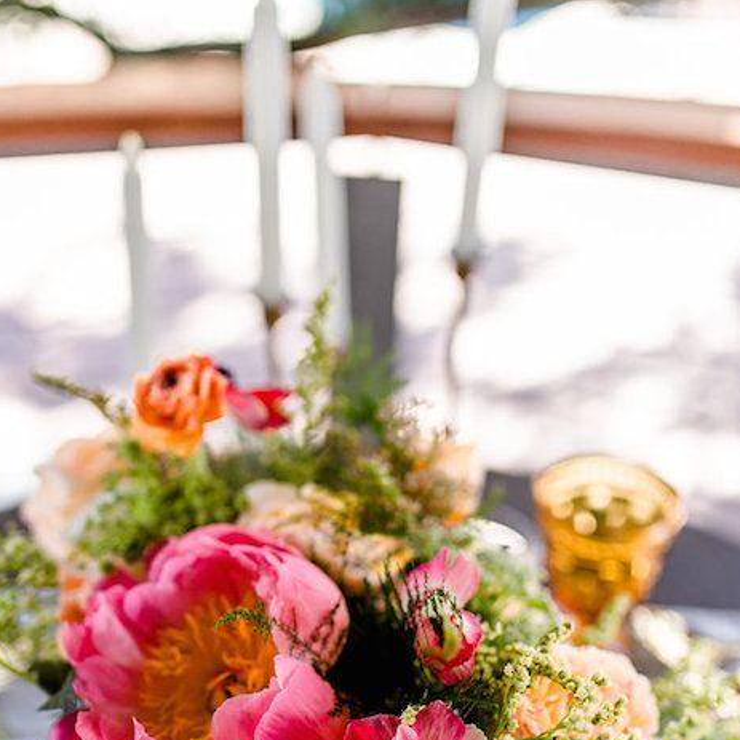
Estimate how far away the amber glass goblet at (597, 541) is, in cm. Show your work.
Opposite edges: (591, 455), (591, 627)
Actual span: about 13.2 cm
Span in the image = 627 - 455 = 172 px
Focal length: about 1150 px
Distance from the camera = focal length * actual span / span in the image = 1150 * 13.2 / 172 = 88.3 cm
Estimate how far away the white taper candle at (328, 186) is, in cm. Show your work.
Opposite edges: (322, 66), (333, 340)
Actual span: about 24.0 cm
Span in the image = sqrt((333 - 322)^2 + (340 - 66)^2) = 274 px
Distance from the camera = focal length * actual span / span in the image = 1150 * 24.0 / 274 = 100.7 cm
